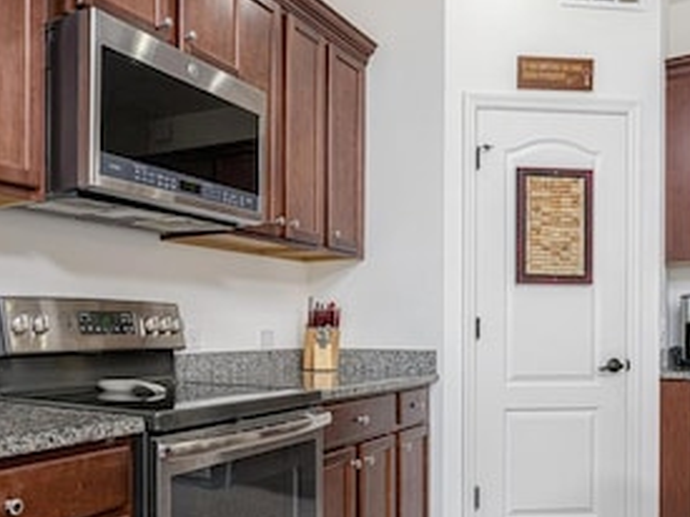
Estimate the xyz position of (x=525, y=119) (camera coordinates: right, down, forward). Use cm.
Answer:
(78, -61, 361)

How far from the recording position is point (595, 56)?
3748mm

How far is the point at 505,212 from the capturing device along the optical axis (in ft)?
11.6

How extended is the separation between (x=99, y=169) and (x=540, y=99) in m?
2.42

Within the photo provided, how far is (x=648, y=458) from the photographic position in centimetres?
359

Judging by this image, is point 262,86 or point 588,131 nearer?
point 262,86

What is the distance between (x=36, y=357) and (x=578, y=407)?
8.32 feet

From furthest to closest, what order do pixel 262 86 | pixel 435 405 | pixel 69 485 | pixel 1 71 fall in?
pixel 435 405 > pixel 262 86 > pixel 1 71 > pixel 69 485

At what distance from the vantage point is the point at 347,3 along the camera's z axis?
3800mm

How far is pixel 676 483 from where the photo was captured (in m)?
3.65

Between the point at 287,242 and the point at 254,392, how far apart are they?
38.4 inches

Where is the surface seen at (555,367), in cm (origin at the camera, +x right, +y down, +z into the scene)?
(93, 52, 352)

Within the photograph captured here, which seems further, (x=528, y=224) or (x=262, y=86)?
(x=528, y=224)

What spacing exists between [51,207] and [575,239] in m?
2.47

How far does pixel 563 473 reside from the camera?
11.4 ft

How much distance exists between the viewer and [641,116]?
12.3ft

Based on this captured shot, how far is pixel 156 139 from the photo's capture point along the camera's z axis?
2.01 m

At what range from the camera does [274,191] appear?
110 inches

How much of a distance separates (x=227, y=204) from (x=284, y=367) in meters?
1.23

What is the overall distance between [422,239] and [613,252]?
0.87 m

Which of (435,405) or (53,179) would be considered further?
(435,405)

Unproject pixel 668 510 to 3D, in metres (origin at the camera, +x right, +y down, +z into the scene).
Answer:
(1.49, 1.22, 3.65)

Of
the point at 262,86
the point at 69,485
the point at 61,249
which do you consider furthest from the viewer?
the point at 262,86
